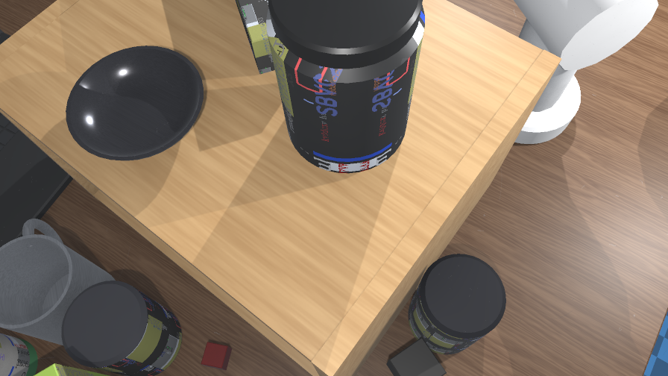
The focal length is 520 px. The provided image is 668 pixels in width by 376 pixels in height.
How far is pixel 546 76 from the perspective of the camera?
395 mm

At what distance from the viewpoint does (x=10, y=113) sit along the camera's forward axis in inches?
15.57

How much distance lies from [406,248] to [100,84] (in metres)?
0.26

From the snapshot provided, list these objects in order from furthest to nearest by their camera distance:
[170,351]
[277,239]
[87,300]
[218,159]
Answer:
[170,351], [87,300], [218,159], [277,239]

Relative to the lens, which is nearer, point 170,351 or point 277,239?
point 277,239

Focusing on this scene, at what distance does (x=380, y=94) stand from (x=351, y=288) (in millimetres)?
126

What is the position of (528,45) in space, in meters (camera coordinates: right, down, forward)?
(0.154, -0.113, 0.409)

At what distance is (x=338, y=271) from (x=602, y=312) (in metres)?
0.35

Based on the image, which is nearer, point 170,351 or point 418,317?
point 418,317

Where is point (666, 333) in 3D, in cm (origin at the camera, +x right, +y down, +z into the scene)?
(75.0, 32.7, 116.1)

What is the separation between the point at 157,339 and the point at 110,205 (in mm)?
194

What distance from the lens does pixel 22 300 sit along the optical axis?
523mm

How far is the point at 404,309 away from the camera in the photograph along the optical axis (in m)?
0.55

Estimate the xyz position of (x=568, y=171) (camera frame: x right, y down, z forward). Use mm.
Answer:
(278, -20, 611)

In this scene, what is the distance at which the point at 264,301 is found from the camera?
32.8cm

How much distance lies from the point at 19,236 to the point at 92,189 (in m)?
0.10

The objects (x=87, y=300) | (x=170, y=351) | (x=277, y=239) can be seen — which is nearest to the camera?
(x=277, y=239)

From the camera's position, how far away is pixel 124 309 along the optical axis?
446 mm

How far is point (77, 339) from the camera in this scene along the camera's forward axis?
43.7 centimetres

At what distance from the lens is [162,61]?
15.51 inches

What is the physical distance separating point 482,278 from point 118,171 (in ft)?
1.01

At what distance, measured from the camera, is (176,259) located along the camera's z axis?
0.56m
